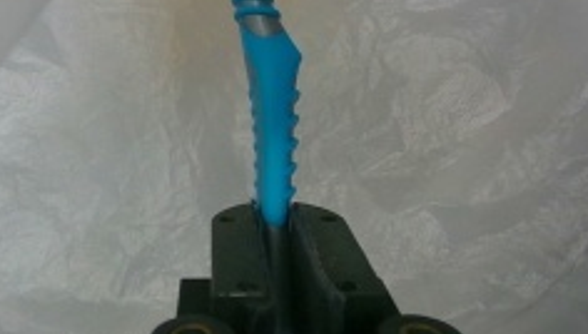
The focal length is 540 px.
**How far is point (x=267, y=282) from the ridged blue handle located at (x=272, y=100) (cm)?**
roughly 3.1 cm

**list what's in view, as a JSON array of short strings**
["ridged handle", "dark gripper jaws", "wrinkled pale backdrop"]

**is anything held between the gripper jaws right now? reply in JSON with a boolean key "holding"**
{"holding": true}

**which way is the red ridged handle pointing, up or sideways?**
The ridged handle is blue, not red, and it points roughly upward in the image.

